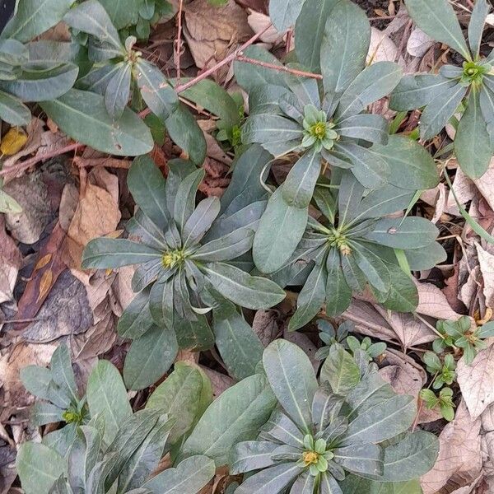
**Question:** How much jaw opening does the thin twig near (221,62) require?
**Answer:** 0.3 cm.

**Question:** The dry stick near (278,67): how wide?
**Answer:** 0.4 cm.

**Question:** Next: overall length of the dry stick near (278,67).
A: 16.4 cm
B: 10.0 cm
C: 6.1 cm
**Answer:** C

